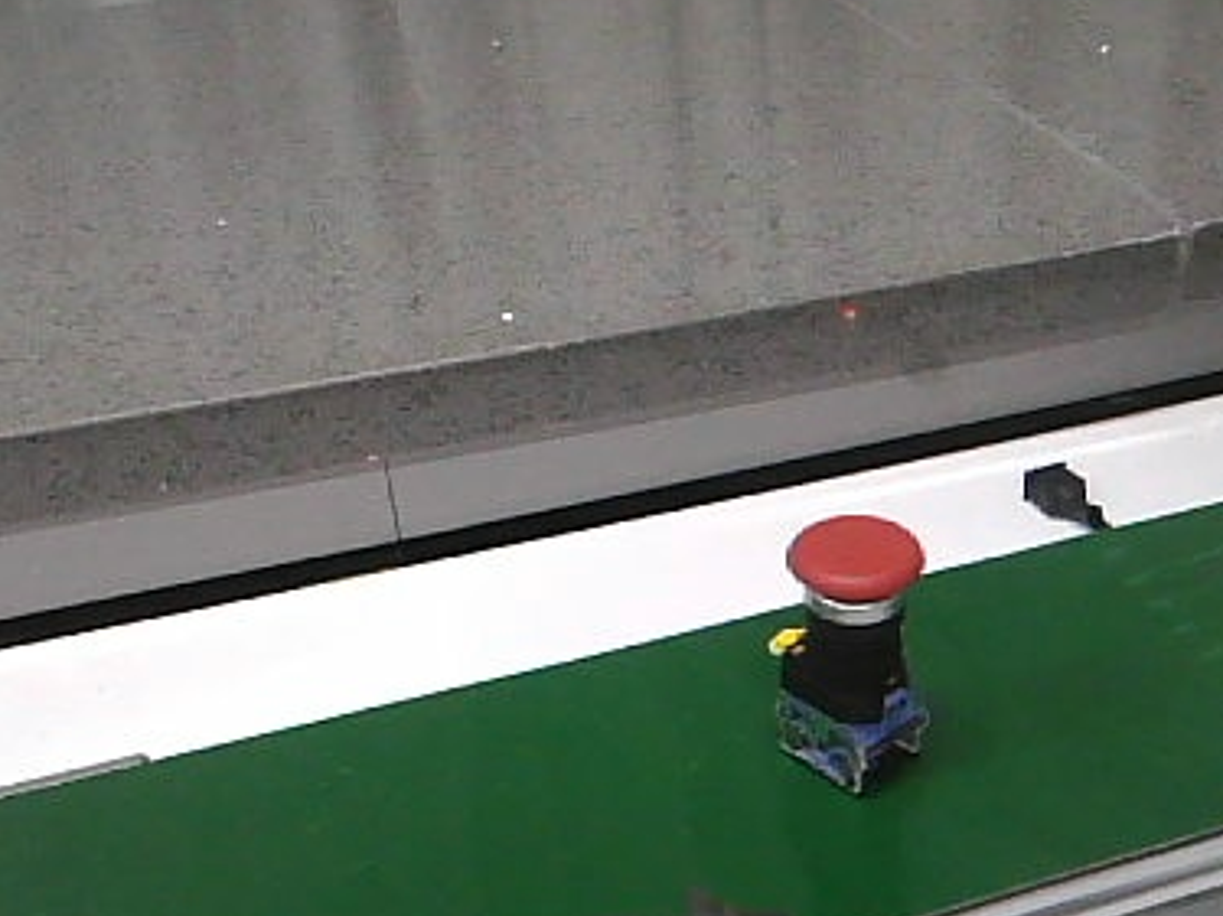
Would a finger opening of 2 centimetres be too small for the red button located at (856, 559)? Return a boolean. True
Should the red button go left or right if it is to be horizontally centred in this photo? Left.
